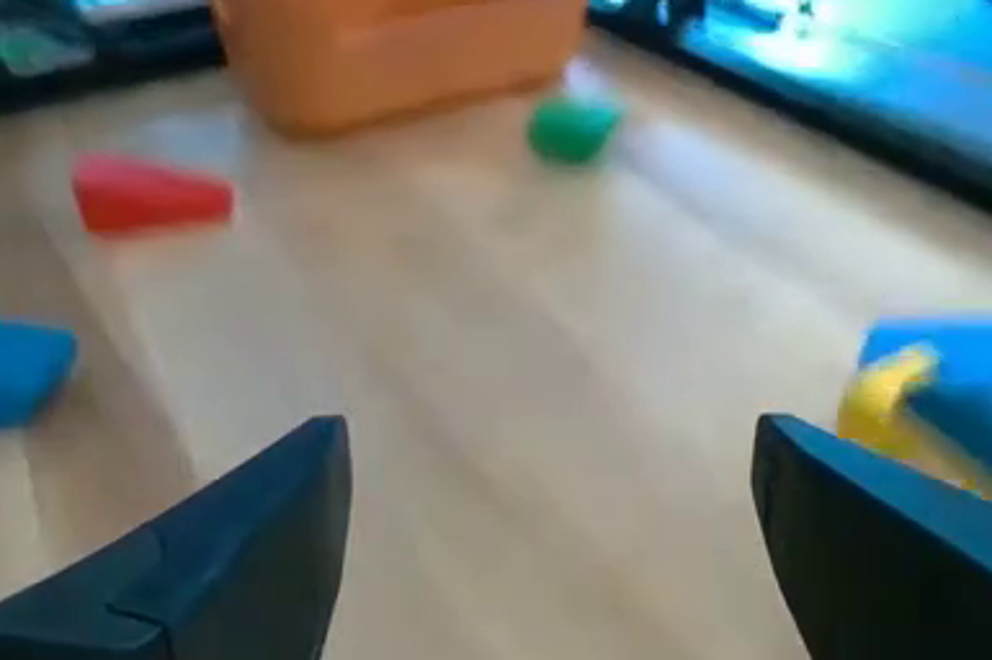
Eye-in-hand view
the red block at (137, 197) estimated length: 0.063m
